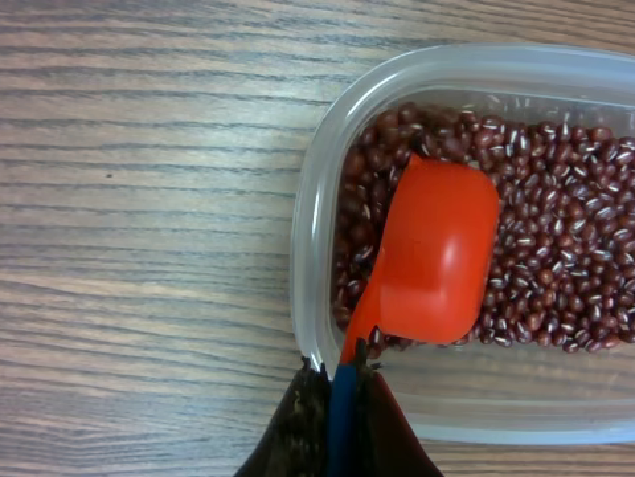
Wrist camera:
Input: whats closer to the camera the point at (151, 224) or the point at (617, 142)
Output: The point at (617, 142), I think.
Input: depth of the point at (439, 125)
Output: Estimated at 5.8 inches.
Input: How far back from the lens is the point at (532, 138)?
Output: Around 6.1 inches.
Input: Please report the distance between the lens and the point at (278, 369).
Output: 8.0 inches or so.
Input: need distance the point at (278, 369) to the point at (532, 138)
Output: 5.8 inches
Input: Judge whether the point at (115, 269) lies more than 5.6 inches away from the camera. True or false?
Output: true
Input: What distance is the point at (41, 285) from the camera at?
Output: 7.6 inches, roughly.
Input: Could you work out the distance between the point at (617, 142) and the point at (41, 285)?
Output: I'd say 9.5 inches.
